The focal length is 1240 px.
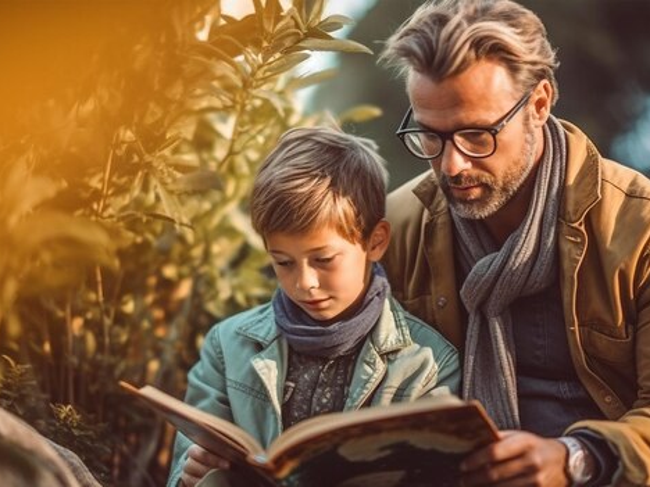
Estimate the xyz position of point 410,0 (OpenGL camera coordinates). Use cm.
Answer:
(26, 74, -379)

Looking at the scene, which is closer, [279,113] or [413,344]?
[413,344]

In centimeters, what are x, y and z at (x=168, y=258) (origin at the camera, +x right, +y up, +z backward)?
(-47, -5, -370)

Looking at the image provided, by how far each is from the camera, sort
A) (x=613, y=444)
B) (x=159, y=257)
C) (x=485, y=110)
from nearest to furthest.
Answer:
(x=613, y=444) → (x=485, y=110) → (x=159, y=257)

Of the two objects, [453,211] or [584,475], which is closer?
[584,475]

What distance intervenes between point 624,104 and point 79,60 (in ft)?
19.9

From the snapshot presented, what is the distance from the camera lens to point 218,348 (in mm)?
3011

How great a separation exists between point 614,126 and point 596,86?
37 centimetres

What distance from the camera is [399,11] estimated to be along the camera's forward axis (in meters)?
7.98

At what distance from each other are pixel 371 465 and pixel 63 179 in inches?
41.2

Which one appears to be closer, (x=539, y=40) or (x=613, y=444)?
(x=613, y=444)

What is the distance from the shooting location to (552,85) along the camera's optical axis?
313 cm

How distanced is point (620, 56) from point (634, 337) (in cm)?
557

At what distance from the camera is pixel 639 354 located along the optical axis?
2823mm

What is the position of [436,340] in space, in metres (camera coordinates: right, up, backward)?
(0.26, -0.23, -2.92)

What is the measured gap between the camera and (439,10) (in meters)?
3.10

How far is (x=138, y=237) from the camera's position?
3385 millimetres

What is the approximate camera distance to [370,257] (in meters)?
2.96

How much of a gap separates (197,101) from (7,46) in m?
0.78

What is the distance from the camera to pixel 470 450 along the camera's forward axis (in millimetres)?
2273

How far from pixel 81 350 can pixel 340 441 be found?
1.52 meters

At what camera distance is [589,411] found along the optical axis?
9.71 ft

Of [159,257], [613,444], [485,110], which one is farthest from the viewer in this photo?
[159,257]
